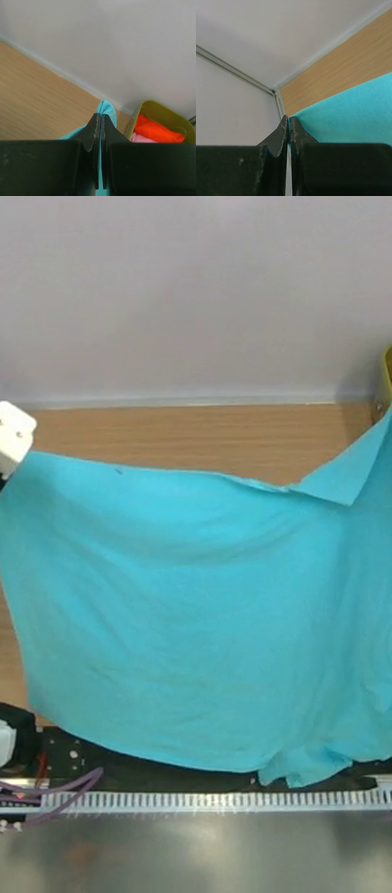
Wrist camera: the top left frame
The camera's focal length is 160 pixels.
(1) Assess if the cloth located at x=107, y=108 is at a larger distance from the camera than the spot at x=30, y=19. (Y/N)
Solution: N
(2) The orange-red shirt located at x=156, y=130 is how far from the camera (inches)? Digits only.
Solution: 25
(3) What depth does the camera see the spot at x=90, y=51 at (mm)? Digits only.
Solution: 714
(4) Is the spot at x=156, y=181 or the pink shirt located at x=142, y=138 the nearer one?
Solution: spot at x=156, y=181
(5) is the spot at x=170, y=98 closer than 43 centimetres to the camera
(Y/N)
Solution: N
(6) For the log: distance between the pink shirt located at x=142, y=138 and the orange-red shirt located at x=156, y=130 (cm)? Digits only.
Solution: 7
